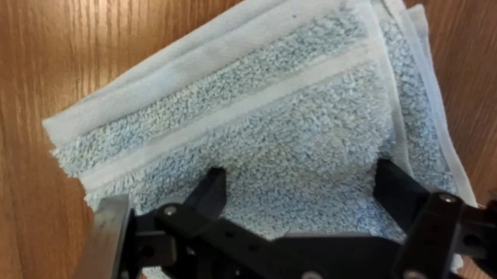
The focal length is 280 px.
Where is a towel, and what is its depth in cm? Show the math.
Location: (279, 128)
Edges: (44, 120), (446, 120)
Span in pixels = 446 - 44 = 402 px
Real span ≈ 19.9 cm
Distance = focal length × real span / span in pixels = 280 × 19.9 / 402 = 13.9 cm
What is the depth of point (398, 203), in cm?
13.1
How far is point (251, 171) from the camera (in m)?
0.150
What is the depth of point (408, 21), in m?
0.132
